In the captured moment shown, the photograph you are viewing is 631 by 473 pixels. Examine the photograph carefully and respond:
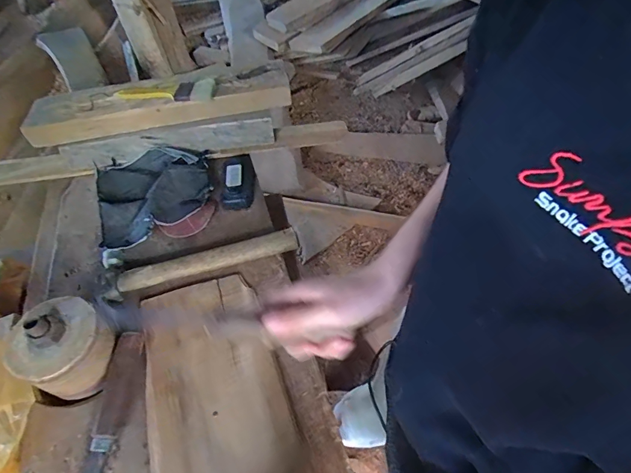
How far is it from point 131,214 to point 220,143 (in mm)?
193

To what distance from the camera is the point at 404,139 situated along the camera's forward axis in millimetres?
1744

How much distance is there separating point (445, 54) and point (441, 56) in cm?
2.2

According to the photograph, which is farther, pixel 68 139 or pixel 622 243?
pixel 68 139

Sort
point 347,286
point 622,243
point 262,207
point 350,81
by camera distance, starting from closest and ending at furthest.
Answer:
point 622,243
point 347,286
point 262,207
point 350,81

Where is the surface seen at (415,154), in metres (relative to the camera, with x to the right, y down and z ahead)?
(0.425, -0.348, 1.686)

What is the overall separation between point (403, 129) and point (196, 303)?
1476 millimetres

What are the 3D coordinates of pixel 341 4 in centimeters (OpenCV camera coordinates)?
(14.3, -127.1, 216.7)

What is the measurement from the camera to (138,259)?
1.908 feet

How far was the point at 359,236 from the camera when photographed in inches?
59.41

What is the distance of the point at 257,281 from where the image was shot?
57.2 centimetres

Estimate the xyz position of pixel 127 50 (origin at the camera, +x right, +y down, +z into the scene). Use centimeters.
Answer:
(-101.9, -101.2, 214.9)

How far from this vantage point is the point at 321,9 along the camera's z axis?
2136 millimetres

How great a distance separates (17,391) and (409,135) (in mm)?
1621

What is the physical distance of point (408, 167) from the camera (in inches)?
65.52

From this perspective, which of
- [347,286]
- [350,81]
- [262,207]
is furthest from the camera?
[350,81]

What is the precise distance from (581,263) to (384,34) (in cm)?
213.9

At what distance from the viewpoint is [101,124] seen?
26.53 inches

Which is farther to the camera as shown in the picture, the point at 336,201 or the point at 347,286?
the point at 336,201

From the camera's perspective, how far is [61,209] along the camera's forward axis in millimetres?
655

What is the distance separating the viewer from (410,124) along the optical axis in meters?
1.779

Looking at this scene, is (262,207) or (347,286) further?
(262,207)

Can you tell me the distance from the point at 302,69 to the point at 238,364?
1.942 metres
